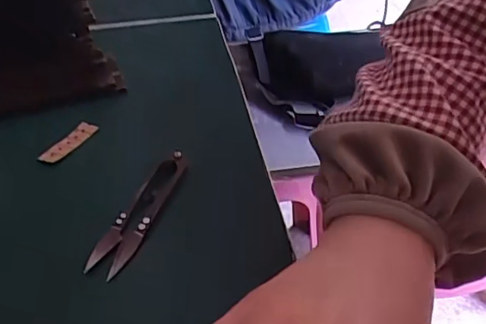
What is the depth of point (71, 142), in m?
0.394
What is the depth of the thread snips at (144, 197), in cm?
33.2
